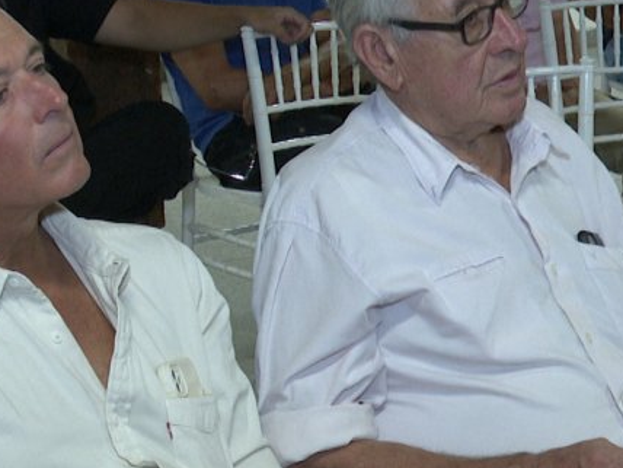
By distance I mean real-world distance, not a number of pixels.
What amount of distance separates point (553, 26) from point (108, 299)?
3069 mm

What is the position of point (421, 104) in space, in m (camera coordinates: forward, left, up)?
(1.96, -0.13, 0.16)

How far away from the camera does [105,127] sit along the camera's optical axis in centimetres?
349

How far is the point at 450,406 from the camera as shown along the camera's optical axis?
1.85m

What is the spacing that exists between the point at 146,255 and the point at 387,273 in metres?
0.28

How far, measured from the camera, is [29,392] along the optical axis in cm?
152

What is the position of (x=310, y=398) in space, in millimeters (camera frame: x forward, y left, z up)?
(1808, 1, -182)

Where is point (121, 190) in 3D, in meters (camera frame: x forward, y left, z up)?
(3.46, 0.40, 0.09)

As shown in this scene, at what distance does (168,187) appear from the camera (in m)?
3.55

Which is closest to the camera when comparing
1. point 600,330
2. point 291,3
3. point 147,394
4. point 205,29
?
point 147,394

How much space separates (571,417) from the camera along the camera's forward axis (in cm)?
183

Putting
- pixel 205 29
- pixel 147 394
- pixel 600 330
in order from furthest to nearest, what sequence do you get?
pixel 205 29
pixel 600 330
pixel 147 394

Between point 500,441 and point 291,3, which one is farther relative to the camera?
point 291,3

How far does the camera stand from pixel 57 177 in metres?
1.59

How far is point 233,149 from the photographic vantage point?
3.89 m

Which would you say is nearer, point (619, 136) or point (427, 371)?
point (427, 371)

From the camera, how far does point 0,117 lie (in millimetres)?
1588

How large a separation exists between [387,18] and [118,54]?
1.78 metres

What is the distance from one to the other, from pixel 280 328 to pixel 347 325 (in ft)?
0.25

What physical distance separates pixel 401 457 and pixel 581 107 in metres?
1.09

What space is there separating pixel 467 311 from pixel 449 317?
2 cm

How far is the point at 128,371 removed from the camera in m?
1.59

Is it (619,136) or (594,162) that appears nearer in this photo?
(594,162)
